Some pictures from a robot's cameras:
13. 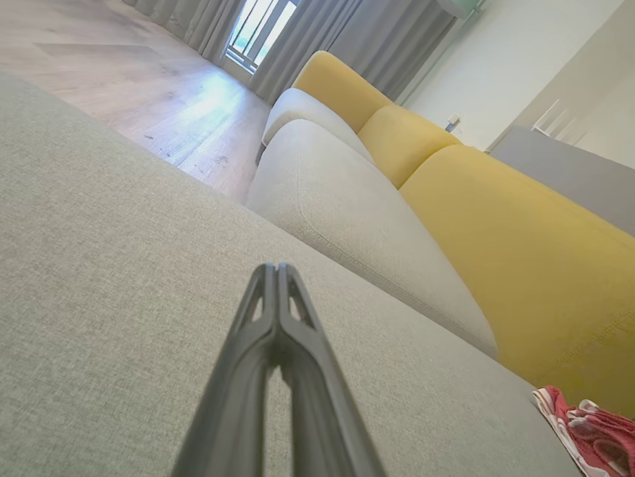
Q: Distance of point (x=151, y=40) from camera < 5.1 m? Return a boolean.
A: True
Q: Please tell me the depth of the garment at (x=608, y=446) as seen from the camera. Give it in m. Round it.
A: Around 0.4 m.
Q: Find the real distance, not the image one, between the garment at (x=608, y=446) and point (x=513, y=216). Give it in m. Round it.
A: Around 0.7 m.
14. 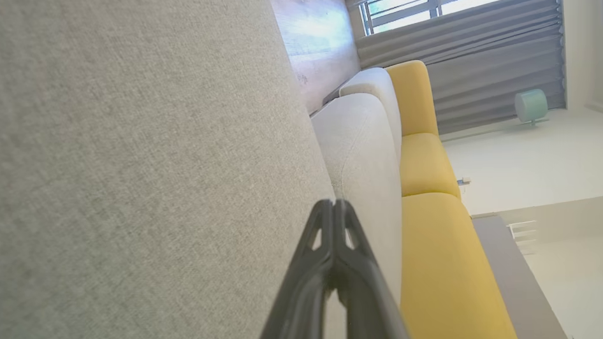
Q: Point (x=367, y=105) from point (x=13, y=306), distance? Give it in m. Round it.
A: I'd say 1.3 m.
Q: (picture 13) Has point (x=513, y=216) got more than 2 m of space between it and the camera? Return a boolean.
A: False
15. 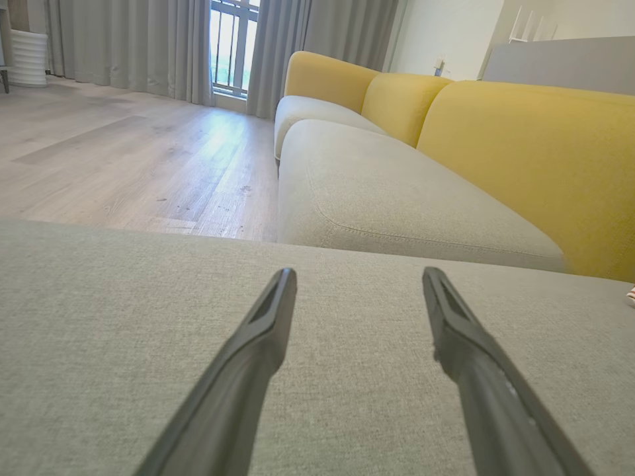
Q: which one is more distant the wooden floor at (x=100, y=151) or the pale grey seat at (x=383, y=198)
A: It's the wooden floor.
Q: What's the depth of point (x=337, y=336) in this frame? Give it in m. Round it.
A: Close to 0.2 m.
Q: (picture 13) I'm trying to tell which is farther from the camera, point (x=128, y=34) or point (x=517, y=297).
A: That's point (x=128, y=34).
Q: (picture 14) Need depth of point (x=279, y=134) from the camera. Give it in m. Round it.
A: Estimated at 0.3 m.
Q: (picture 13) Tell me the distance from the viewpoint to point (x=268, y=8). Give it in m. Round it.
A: Estimated at 3.3 m.
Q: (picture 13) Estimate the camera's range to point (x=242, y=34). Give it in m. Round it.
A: I'd say 3.4 m.
